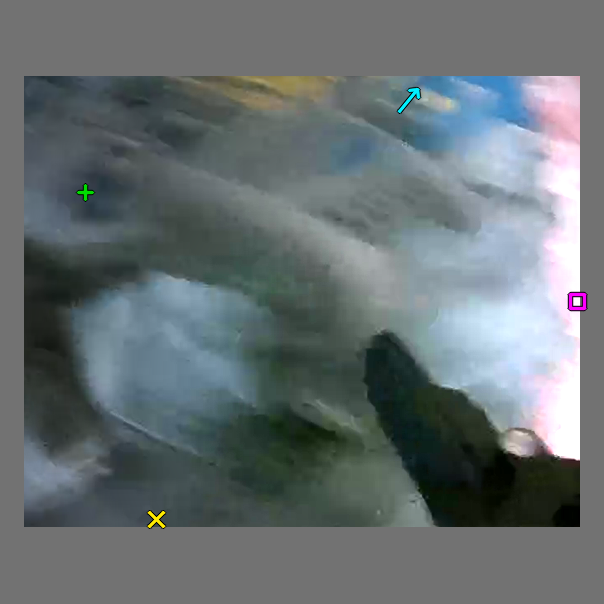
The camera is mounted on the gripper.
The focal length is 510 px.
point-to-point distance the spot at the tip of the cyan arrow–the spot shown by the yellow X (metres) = 0.227
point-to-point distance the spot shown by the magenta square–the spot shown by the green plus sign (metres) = 0.239
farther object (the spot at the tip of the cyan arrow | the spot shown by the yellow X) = spot at the tip of the cyan arrow
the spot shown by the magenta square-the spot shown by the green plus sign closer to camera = spot shown by the green plus sign
